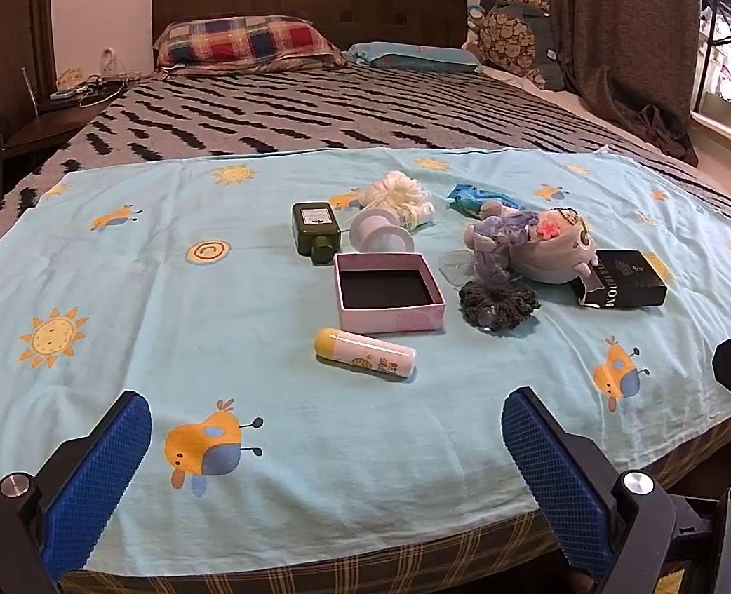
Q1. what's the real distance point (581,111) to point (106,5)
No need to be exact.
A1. 205 cm

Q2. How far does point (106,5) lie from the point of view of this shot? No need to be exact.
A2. 136 cm

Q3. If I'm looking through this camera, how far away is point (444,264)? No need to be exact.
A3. 40 cm

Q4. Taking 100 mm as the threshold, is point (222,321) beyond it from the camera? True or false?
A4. True

